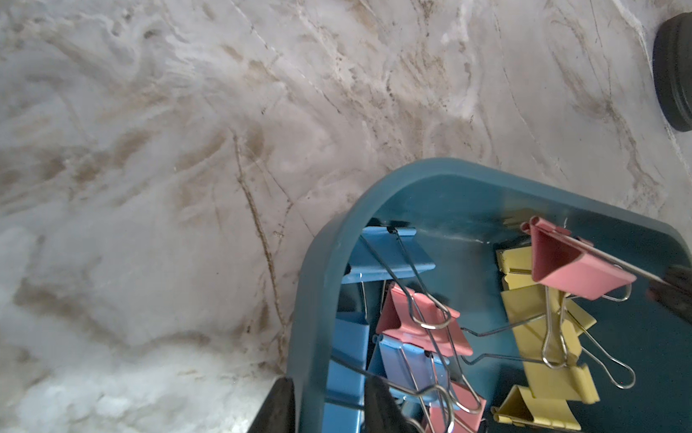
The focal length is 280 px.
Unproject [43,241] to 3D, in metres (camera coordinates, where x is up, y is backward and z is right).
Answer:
(-0.009, -0.100, -0.114)

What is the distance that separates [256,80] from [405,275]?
4.66 inches

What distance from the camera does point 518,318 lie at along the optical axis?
0.585ft

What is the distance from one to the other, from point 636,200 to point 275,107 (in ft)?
1.13

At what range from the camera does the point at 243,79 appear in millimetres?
135

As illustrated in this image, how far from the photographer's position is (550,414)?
0.18 metres

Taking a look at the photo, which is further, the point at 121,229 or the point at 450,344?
the point at 450,344

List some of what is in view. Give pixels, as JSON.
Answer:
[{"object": "storage box", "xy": [325, 249]}]

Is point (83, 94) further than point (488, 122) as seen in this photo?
No

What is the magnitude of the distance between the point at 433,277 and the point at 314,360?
11.7 centimetres

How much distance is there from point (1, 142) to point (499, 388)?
277mm

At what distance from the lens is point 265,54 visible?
0.14m

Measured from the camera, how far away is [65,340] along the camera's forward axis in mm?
101

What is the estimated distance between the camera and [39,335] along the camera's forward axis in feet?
0.32

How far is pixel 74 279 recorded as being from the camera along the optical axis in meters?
0.10

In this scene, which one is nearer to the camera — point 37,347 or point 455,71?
point 37,347

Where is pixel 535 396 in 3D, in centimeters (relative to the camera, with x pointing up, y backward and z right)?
(-10.4, -17.5, 11.6)

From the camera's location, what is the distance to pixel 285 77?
144 mm
